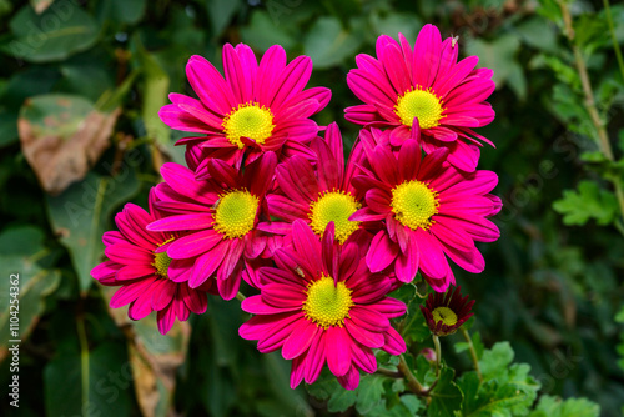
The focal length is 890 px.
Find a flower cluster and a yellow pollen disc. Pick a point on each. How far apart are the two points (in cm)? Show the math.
Flower cluster: at (313, 201), depth ≈ 28.3 cm
Yellow pollen disc: at (327, 302), depth ≈ 27.7 cm
Difference across the image ≈ 3.2 cm
Depth difference = 28.3 - 27.7 = 0.6 cm
Total distance = √(difference across the image² + depth difference²) = √(3.2² + 0.6²) = 3.3 cm
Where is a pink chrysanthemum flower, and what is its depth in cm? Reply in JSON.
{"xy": [323, 310], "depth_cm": 27.7}
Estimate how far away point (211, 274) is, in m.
0.28
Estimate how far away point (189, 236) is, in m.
0.28
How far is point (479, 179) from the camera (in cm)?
28.0
